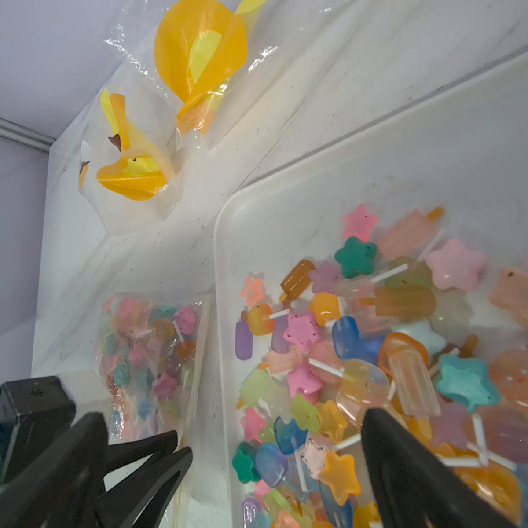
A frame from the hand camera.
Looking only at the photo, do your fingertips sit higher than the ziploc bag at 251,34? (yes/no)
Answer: no
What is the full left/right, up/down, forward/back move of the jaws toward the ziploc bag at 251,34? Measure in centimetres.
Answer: 1.3 centimeters right, 12.5 centimeters up, 18.5 centimeters forward
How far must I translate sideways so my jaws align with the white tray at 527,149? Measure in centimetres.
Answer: 13.6 centimeters right
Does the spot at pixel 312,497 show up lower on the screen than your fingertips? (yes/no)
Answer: yes
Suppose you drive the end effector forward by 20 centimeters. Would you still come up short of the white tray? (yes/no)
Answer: no
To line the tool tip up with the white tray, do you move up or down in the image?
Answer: up
